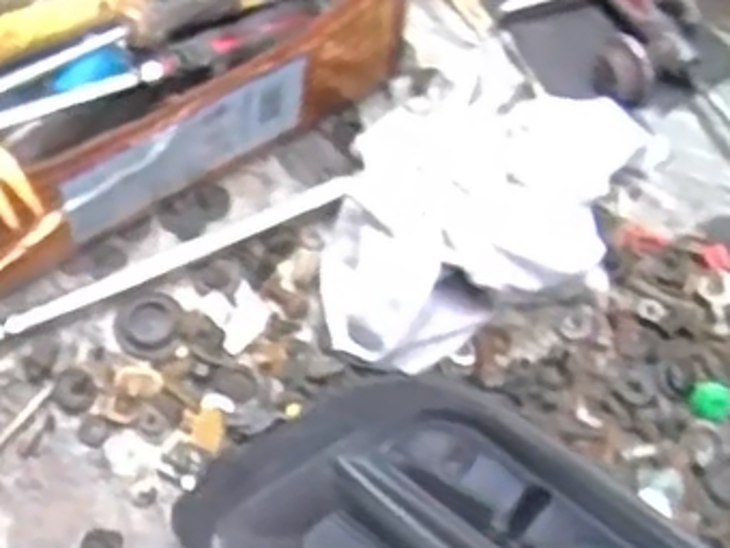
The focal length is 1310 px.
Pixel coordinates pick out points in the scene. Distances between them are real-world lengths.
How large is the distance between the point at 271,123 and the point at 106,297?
111 millimetres

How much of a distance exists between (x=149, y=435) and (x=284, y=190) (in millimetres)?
139

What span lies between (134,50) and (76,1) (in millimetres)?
35

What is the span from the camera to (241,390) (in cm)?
58.7

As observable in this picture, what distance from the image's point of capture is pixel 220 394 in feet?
1.932

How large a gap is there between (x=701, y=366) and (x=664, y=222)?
7.7cm

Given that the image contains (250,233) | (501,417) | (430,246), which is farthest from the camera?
(250,233)

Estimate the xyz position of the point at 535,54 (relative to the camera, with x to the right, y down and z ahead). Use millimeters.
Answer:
(85, -109, 667)

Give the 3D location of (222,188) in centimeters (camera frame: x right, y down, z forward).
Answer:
(-6.8, -4.1, 62.7)

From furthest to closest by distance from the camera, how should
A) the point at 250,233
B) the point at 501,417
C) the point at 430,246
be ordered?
the point at 250,233, the point at 430,246, the point at 501,417

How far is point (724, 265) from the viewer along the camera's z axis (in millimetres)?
609

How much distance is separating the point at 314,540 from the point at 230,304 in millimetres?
123

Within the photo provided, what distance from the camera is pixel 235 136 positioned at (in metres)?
0.598

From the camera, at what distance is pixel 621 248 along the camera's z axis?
24.35 inches

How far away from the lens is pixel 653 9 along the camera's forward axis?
665mm

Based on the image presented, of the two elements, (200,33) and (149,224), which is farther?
(149,224)

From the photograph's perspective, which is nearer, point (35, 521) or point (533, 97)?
point (35, 521)

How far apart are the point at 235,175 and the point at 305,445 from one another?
18.2 centimetres

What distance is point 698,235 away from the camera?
0.624 meters

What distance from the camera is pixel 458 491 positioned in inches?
20.57

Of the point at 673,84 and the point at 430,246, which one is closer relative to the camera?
the point at 430,246

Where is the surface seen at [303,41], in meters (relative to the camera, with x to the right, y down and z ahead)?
(-0.027, -0.101, 0.570)

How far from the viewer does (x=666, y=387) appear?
58.1 cm
